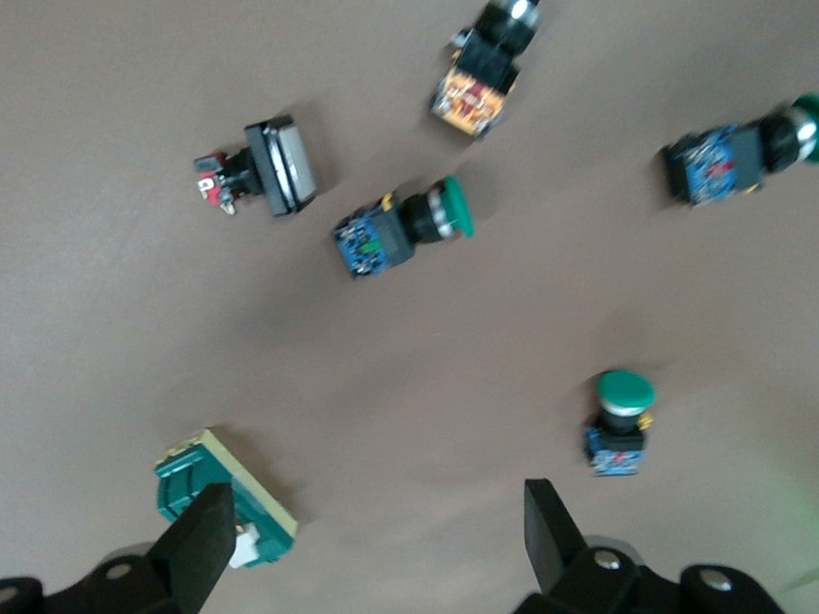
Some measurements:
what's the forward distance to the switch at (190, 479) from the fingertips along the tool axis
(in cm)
18 centimeters.

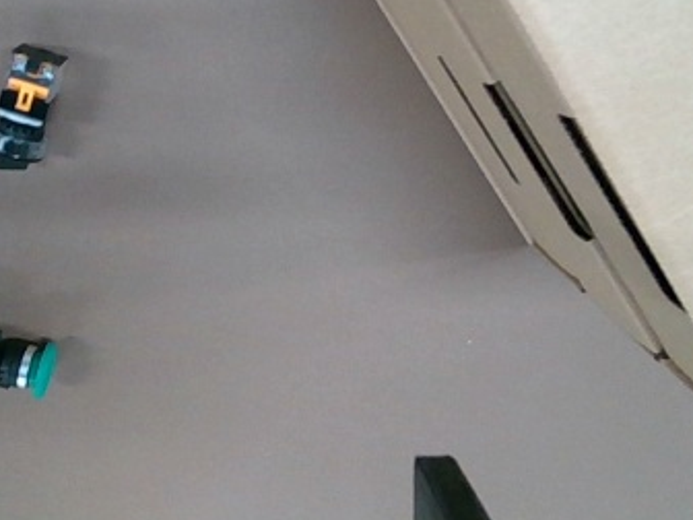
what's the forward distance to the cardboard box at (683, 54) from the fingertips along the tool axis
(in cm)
10 centimeters.

